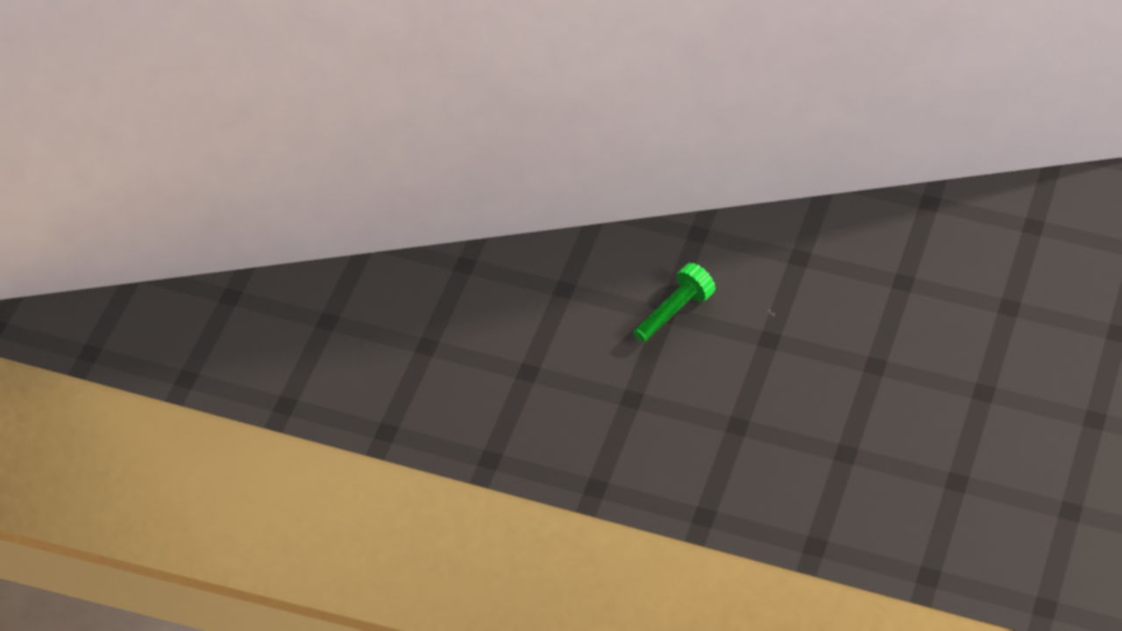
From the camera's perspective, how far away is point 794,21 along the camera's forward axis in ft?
2.286

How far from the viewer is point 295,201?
0.735m

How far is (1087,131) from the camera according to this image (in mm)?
752

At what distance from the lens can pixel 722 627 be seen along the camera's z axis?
671mm

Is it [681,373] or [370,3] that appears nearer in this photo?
[370,3]

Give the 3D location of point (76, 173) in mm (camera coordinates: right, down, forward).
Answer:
(-145, -43, 713)

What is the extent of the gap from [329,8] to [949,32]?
18.5cm

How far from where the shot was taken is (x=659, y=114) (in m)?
0.722

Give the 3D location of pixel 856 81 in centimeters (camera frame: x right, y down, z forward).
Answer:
(9.0, -7.1, 72.1)

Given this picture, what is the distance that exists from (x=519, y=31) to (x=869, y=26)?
10.5 cm

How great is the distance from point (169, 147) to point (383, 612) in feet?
0.502

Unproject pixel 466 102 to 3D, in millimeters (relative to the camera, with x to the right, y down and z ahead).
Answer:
(-28, -63, 708)

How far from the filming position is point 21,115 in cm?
69.0

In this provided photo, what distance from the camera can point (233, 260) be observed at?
0.754m

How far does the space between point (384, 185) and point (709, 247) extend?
105mm

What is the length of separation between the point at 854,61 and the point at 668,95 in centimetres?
5.7

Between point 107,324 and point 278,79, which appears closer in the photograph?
point 278,79

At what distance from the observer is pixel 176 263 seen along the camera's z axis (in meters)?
0.752

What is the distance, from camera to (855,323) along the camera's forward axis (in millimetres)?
731

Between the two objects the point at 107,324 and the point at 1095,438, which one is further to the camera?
the point at 107,324

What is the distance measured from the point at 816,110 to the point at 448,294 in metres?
0.128
